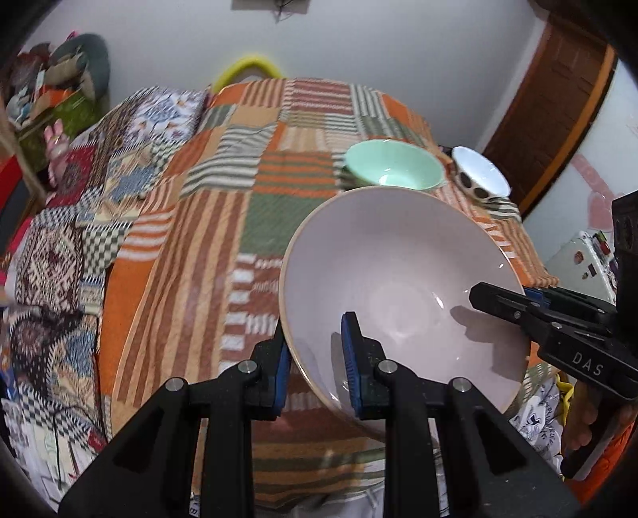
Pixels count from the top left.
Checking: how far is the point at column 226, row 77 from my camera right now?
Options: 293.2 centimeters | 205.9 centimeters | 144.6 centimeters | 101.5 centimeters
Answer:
101.5 centimeters
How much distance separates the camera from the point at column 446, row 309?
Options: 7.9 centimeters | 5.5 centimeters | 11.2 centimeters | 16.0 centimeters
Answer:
16.0 centimeters
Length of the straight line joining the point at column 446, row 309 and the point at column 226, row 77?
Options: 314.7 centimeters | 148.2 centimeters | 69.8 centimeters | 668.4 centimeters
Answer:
148.2 centimeters
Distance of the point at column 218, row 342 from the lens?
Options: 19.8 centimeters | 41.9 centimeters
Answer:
19.8 centimeters
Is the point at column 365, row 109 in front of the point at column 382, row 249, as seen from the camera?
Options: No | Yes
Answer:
No
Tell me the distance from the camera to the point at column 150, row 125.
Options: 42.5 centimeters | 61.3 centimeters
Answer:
42.5 centimeters
